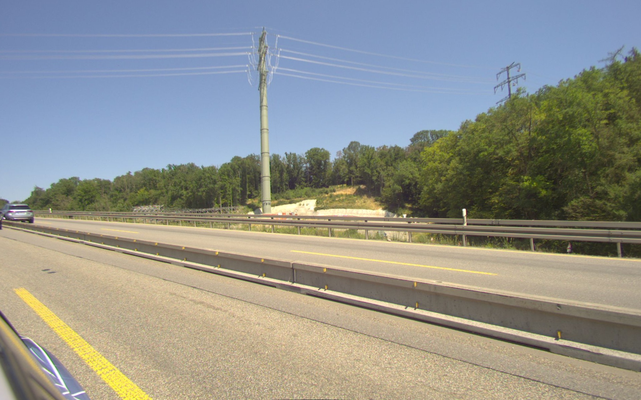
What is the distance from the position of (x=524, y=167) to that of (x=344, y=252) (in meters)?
49.6

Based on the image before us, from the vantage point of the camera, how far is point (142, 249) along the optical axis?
9.78 metres

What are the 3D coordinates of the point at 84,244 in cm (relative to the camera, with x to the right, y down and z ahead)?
(-917, 175, 1321)

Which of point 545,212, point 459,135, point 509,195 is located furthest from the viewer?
point 459,135

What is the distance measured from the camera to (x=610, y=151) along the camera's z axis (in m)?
38.6

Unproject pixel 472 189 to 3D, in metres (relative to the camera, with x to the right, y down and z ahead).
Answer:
(30.88, -1.75, 65.36)

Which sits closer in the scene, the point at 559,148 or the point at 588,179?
the point at 588,179

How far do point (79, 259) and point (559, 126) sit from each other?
5280 centimetres

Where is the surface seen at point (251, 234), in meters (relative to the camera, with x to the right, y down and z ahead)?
(-3.30, 1.78, 17.09)

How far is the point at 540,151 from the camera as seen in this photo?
55377mm

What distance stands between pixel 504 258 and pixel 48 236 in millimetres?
20052

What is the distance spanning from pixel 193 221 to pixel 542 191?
153ft

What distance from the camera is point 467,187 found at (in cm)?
5783

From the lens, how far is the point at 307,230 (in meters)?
17.7

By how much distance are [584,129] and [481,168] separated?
56.7 ft

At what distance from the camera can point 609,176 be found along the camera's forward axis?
1516 inches

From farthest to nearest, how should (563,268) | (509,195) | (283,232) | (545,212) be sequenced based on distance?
(509,195), (545,212), (283,232), (563,268)

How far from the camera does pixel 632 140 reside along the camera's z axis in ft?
131

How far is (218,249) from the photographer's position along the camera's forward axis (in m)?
11.3

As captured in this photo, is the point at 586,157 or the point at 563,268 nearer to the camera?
the point at 563,268

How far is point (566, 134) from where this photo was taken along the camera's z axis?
143ft

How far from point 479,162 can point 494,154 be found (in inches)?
101
